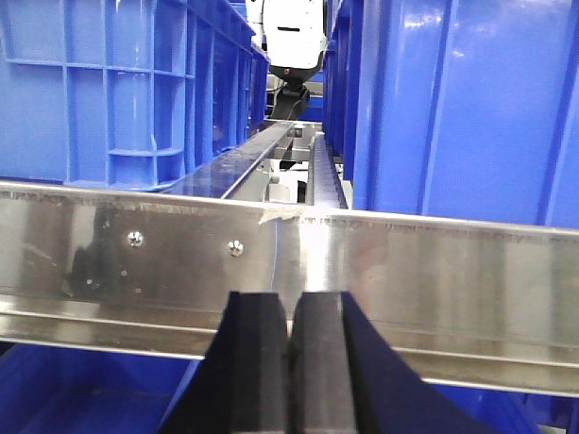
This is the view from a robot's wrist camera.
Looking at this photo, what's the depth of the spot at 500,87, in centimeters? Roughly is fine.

25 centimeters.

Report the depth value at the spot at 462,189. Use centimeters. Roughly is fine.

27 centimeters.

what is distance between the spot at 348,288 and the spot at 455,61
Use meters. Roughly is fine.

0.13 meters.

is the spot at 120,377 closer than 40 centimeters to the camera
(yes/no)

No.

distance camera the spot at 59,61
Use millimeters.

287 millimeters.

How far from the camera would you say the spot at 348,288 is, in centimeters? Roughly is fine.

26 centimeters.

